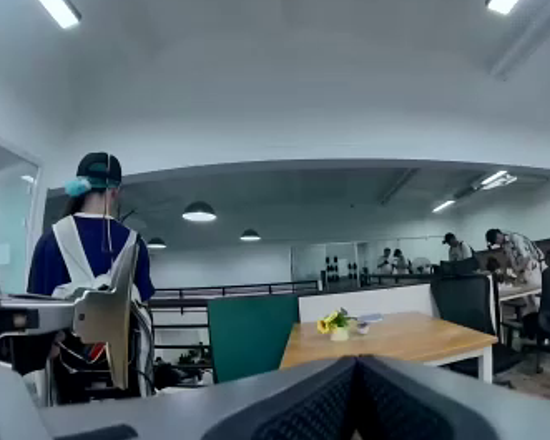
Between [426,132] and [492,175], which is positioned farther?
[492,175]

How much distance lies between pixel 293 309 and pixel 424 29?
3208 millimetres

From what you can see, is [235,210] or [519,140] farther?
[235,210]

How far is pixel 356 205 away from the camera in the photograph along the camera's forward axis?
6.77 meters

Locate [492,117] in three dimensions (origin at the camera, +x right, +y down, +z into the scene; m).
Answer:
(2.359, -1.258, 2.032)

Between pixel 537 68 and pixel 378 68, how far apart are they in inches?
87.49

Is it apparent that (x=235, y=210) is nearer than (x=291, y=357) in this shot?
No

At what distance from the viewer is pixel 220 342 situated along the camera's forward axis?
192.3cm

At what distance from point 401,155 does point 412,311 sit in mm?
1430

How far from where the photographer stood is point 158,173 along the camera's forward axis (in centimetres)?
249.1

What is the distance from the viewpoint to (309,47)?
248.9cm

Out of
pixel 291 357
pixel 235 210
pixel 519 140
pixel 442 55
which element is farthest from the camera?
pixel 235 210

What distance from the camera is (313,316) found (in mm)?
1858

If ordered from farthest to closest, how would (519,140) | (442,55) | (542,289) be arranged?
1. (442,55)
2. (519,140)
3. (542,289)

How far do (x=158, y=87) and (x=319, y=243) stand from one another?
16.910 feet

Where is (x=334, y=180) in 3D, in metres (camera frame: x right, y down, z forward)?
(1.439, -1.004, 6.061)

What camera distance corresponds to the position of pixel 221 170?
2.45 meters

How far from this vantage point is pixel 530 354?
58.69 inches

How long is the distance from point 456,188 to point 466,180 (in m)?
0.56

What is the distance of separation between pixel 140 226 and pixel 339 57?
7.01 meters

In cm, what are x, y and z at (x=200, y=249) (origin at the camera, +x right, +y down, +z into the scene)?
(-209.6, 80.8, 720.7)

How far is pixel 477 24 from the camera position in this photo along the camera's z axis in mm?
1744

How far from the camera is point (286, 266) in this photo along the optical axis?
6.74 metres
